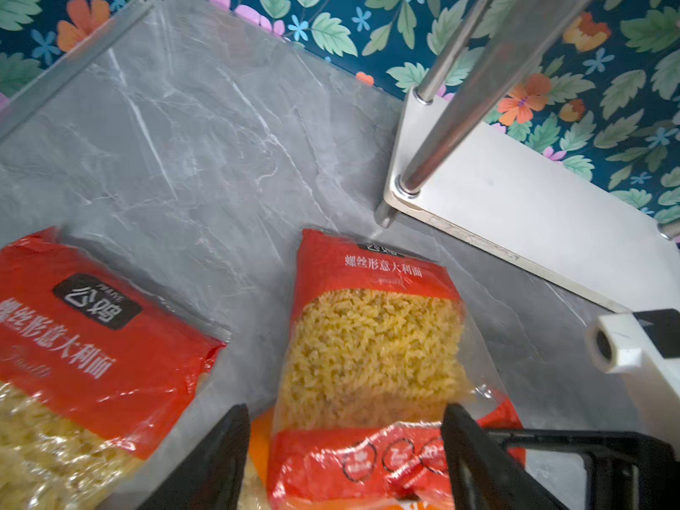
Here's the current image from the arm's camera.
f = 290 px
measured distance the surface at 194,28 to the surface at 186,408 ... 17.6 in
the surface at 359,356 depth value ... 7.6 in
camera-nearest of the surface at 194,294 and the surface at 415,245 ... The surface at 194,294
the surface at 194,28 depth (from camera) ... 15.8 in
